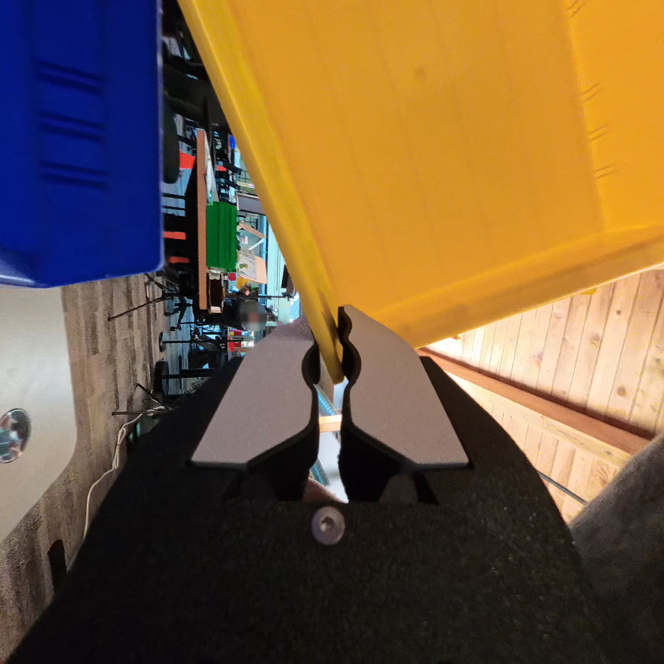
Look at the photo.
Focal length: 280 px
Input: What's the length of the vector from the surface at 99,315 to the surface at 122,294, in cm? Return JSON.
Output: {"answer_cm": 43.0}
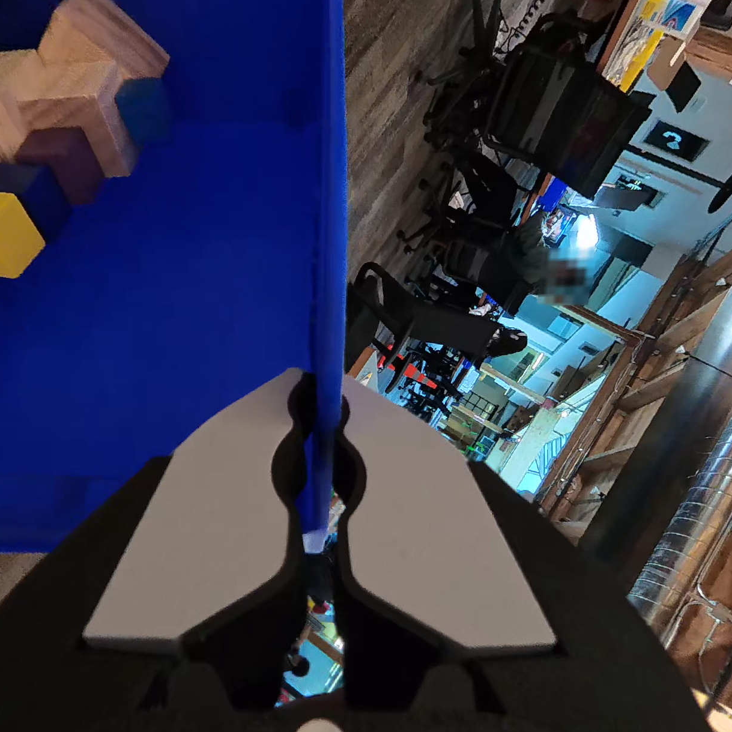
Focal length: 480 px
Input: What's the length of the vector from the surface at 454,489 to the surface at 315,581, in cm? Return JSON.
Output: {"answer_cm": 380.8}
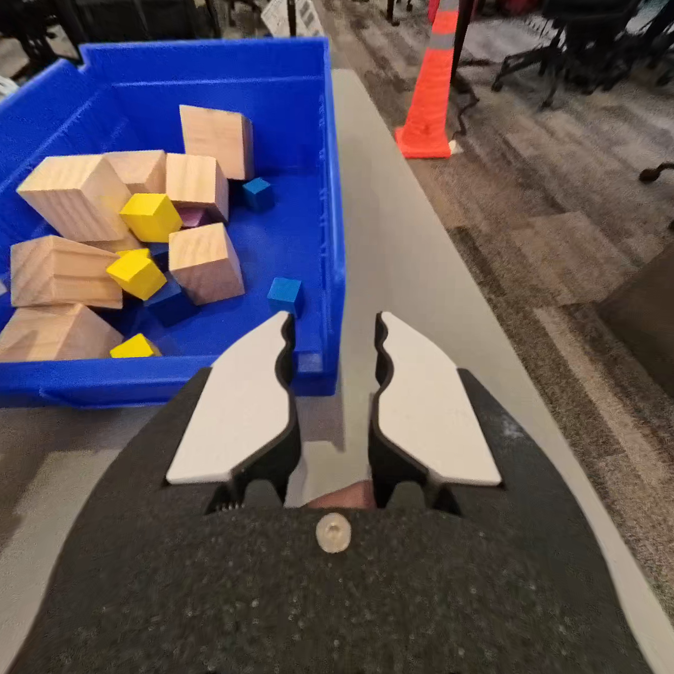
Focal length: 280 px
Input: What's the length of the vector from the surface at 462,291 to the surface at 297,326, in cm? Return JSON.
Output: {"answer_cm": 13.2}
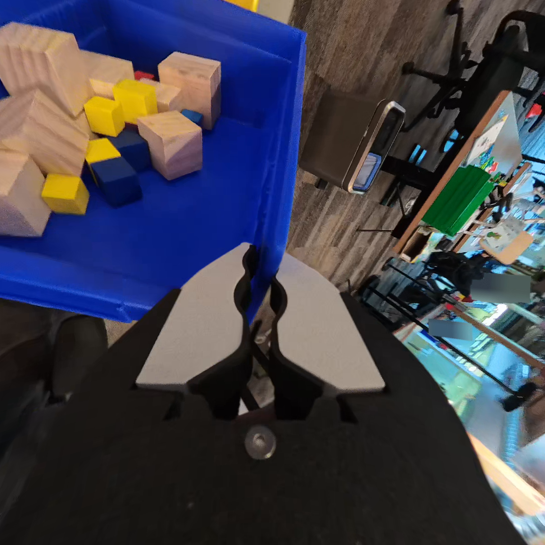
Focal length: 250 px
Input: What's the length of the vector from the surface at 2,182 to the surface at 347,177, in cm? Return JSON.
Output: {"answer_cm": 134.3}
